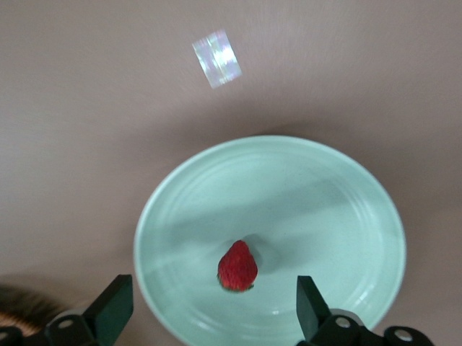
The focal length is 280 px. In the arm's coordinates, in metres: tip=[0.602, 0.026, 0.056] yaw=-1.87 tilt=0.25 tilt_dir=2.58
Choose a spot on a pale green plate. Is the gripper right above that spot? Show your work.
Pale green plate: at (313, 215)
Spot straight below the gripper: (224, 231)
Error right in the image ≈ 0.068 m
Error up in the image ≈ 0.014 m
Image right, in the arm's axes = (cos(yaw), sin(yaw)) = (cos(-1.87), sin(-1.87)) = (-0.295, -0.956)
Image up, in the arm's axes = (-sin(yaw), cos(yaw)) = (0.956, -0.295)
Move = error right × image right + error up × image up = 0.068 × (-0.295, -0.956) + 0.014 × (0.956, -0.295) = (-0.007, -0.069) m
Target = tip + move = (0.602, 0.026) + (-0.007, -0.069) = (0.595, -0.043) m
Distance to move = √((-0.007)² + (-0.069)²) = 0.069 m
Lined up (within 0.02 m)? 0.069 ≥ 0.02, so no
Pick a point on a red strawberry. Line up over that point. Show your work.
Red strawberry: at (238, 270)
Spot straight below the gripper: (224, 231)
Error right in the image ≈ 0.012 m
Error up in the image ≈ -0.019 m
Image right, in the arm's axes = (cos(yaw), sin(yaw)) = (cos(-1.87), sin(-1.87)) = (-0.295, -0.956)
Image up, in the arm's axes = (-sin(yaw), cos(yaw)) = (0.956, -0.295)
Move = error right × image right + error up × image up = 0.012 × (-0.295, -0.956) + (-0.019) × (0.956, -0.295) = (-0.022, -0.006) m
Target = tip + move = (0.602, 0.026) + (-0.022, -0.006) = (0.580, 0.020) m
Distance to move = √((-0.022)² + (-0.006)²) = 0.023 m
Lined up already (within 0.02 m)? 0.023 ≥ 0.02, so no
